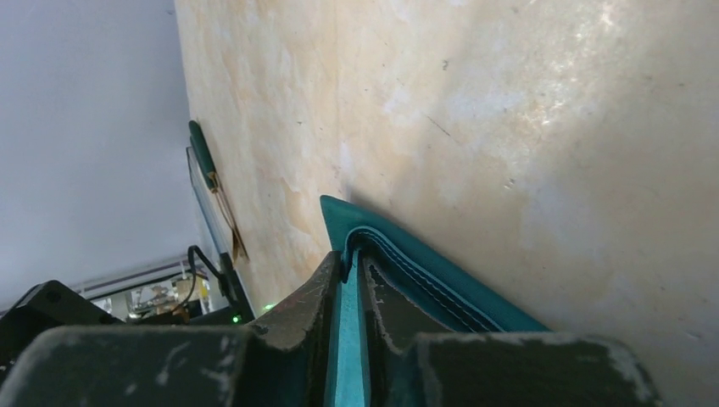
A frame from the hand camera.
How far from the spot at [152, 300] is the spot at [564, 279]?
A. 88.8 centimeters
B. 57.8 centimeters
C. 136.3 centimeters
A
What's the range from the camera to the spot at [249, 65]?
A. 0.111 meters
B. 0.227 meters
B
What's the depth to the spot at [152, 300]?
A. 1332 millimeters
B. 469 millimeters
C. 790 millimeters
C
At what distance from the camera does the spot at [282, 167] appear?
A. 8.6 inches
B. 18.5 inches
A
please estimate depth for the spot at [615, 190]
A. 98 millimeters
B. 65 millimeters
B
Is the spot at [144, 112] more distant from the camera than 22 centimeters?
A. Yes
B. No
A
